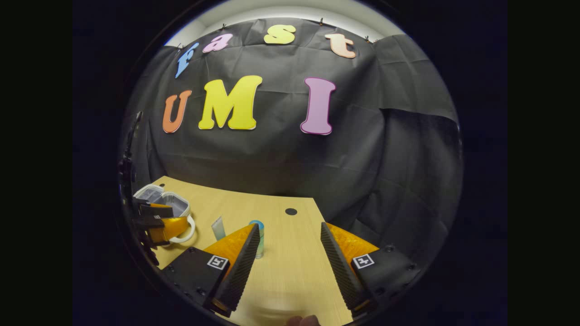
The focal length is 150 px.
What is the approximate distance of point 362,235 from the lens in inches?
34.41

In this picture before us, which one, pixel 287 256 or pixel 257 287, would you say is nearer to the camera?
pixel 257 287

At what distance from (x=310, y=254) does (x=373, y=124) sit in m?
0.832

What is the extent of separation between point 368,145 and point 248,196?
754mm

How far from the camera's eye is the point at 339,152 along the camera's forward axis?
0.769 meters

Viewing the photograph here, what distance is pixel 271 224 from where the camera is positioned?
0.583m

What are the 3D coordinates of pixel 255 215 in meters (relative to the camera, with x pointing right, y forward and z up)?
(-0.143, 0.629, -0.196)

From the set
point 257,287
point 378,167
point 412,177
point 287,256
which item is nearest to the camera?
point 257,287

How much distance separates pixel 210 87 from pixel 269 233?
88.3cm

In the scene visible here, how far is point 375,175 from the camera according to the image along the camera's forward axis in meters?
0.835

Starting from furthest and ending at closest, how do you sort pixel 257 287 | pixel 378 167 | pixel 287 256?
1. pixel 378 167
2. pixel 287 256
3. pixel 257 287

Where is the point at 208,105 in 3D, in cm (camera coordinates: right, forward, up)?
(-42.9, 63.5, 43.7)

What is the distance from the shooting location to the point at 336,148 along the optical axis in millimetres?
760

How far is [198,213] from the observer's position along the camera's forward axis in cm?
56.3

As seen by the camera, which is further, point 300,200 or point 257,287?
point 300,200

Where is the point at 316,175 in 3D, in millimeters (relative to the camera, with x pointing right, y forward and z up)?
(152, 804, 6)

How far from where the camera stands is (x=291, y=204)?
29.84 inches

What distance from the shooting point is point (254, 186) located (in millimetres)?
806

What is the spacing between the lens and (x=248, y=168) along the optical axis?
0.765 metres

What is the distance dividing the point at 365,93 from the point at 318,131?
431 millimetres

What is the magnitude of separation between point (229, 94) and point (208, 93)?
0.137 meters

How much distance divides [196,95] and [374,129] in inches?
42.19
